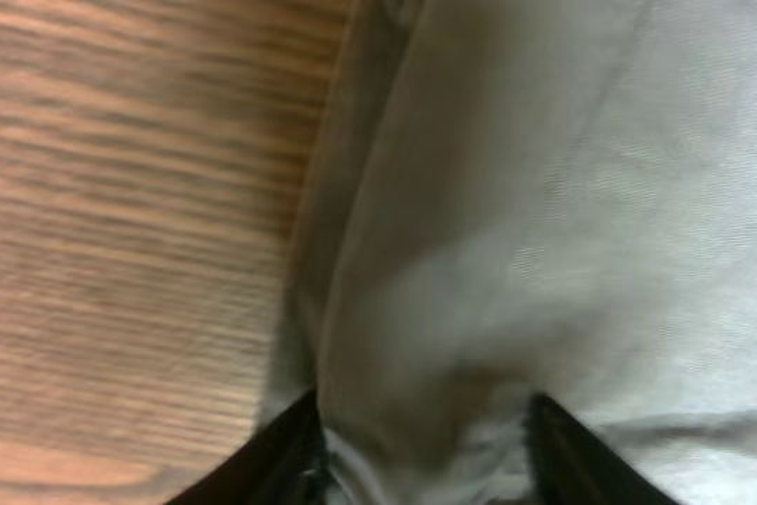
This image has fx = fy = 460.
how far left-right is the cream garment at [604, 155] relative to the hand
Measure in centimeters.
The TCP must translate sideways to align with the cream garment, by 2.9 centimetres right.
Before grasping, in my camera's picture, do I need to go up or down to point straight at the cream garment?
Aiming the end effector at the cream garment requires, in the camera image, a move up.
